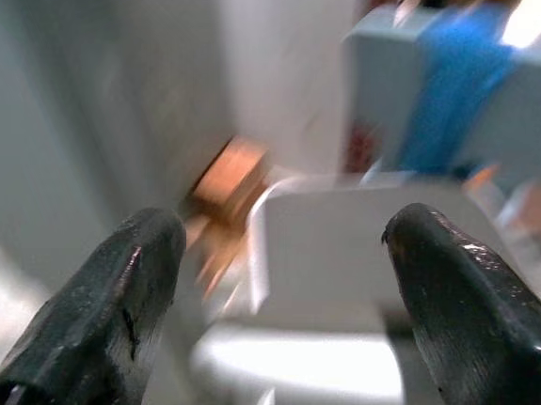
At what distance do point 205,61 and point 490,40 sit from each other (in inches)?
21.22

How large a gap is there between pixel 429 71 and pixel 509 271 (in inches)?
19.81

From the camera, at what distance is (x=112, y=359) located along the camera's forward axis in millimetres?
61

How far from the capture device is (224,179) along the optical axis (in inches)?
35.63

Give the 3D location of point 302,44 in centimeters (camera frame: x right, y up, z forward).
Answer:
(6.9, 34.5, 83.0)

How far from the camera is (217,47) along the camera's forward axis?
0.81 metres

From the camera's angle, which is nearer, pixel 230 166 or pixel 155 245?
pixel 155 245

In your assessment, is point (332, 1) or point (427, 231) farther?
point (332, 1)

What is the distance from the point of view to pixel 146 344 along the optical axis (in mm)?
74

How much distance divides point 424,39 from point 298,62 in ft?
1.30

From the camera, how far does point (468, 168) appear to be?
550 millimetres

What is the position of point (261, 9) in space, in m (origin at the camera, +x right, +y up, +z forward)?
(-0.022, 0.425, 0.835)

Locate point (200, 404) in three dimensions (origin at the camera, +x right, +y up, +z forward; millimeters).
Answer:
(-146, -423, 783)

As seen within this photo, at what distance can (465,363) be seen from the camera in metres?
0.07

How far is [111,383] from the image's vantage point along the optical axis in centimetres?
6.1

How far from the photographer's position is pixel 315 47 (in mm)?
821

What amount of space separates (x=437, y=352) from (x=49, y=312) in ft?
0.24

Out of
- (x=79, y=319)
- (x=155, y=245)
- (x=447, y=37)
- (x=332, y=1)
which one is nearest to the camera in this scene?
(x=79, y=319)

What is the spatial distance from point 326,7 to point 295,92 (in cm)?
18.9

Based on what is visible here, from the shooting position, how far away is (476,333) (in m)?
0.07

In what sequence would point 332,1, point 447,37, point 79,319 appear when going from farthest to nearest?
1. point 332,1
2. point 447,37
3. point 79,319

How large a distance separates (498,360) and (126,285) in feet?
0.21
